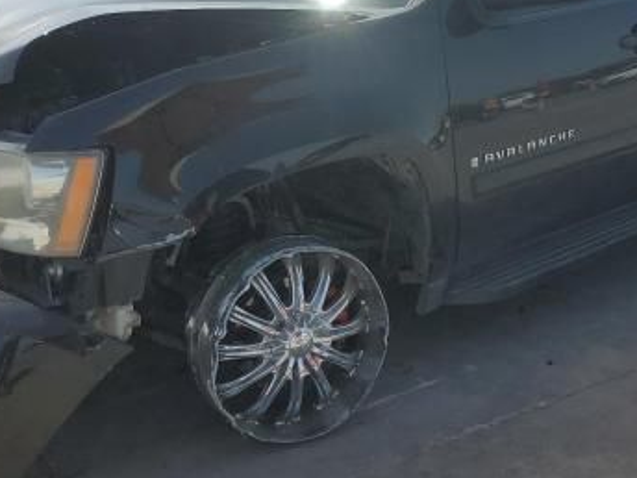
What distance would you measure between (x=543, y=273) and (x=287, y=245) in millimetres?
1076

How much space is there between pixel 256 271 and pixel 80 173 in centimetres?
61

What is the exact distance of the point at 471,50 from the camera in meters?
3.04

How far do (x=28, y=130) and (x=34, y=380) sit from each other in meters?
0.62

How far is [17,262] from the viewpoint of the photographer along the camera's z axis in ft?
8.26

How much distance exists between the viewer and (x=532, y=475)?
9.45 feet

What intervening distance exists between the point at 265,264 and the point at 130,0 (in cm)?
84

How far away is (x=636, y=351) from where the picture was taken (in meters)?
3.63

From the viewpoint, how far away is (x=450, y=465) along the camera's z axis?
9.63ft

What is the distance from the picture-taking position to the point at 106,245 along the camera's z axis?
243cm

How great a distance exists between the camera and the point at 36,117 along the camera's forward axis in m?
2.46

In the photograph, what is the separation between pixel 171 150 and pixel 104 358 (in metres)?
0.55

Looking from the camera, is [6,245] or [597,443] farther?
[597,443]

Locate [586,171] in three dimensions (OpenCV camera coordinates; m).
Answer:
(0.99, -0.25, 3.51)

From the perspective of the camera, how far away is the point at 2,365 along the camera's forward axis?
2.34 m

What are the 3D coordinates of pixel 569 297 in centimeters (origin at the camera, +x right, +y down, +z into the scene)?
(107, 25, 410)

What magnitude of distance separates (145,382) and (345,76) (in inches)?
53.5

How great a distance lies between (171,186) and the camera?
2504 mm

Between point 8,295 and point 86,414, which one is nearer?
point 8,295

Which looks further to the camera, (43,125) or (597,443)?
(597,443)

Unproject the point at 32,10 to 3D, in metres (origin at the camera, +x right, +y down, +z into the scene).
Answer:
(-0.82, -0.65, 2.72)
